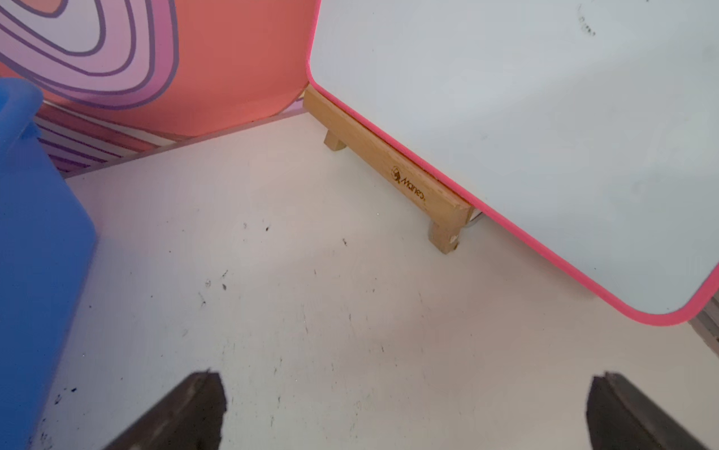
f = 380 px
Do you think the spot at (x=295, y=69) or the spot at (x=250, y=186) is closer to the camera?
The spot at (x=250, y=186)
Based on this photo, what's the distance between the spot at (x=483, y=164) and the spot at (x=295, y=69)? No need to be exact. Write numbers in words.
Twenty-nine centimetres
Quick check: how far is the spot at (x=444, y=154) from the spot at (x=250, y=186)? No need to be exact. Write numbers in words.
Twenty centimetres
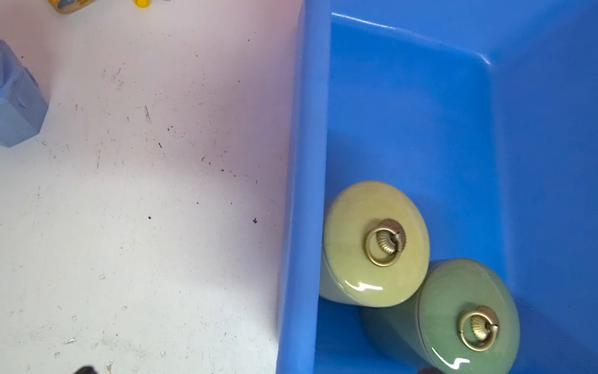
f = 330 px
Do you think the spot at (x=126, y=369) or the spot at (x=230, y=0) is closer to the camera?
The spot at (x=126, y=369)
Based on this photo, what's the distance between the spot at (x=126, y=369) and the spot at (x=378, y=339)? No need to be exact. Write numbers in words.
Twenty centimetres
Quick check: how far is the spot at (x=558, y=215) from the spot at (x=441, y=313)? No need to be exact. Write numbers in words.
Nineteen centimetres
